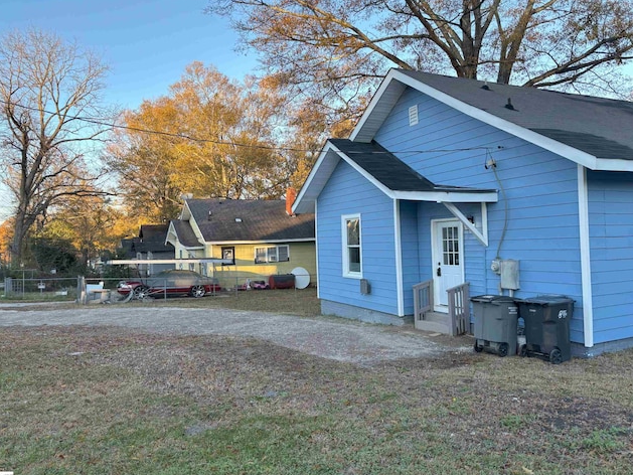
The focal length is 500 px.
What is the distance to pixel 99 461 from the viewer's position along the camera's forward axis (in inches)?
151

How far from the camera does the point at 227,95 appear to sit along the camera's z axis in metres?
39.7

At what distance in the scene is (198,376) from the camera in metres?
6.27

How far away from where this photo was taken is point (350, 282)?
11.9m

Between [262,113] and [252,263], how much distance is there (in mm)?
15875

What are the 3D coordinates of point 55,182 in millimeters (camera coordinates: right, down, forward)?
(-17460, -3676, 33507)

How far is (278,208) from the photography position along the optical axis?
28.9 metres

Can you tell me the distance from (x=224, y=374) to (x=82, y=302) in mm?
13912

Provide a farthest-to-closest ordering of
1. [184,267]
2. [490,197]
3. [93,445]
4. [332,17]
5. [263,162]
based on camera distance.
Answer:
[263,162] → [184,267] → [332,17] → [490,197] → [93,445]

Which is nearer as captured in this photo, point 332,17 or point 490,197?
point 490,197

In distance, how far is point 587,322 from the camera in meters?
6.96

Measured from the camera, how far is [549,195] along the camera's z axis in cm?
745

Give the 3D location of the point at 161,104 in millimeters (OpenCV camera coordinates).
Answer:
(-12509, -10767, 40372)

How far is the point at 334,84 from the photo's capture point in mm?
19863

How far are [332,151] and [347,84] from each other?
9.41 m

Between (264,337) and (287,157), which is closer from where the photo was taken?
(264,337)

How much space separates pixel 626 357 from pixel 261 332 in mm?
6164

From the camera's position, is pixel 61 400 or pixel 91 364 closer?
pixel 61 400

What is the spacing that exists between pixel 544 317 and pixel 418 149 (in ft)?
16.0

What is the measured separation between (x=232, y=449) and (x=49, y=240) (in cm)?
3426

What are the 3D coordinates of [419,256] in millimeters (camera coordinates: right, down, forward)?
(2095, 379, 10214)

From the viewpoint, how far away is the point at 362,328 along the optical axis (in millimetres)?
10106

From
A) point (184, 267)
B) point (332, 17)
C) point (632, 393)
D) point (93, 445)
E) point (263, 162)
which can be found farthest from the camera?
point (263, 162)
